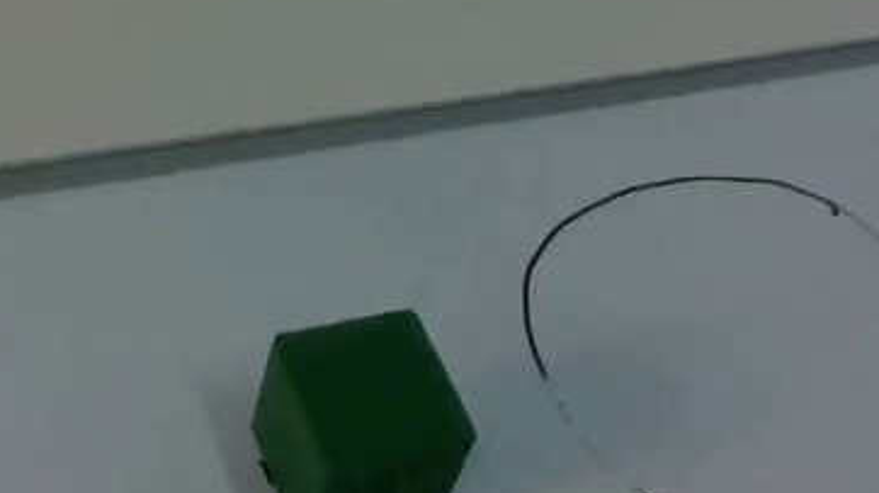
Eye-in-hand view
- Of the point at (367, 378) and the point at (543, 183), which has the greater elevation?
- It's the point at (367, 378).
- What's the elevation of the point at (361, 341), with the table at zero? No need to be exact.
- It's 58 millimeters up.
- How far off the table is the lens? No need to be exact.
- The camera is at 407 millimeters.
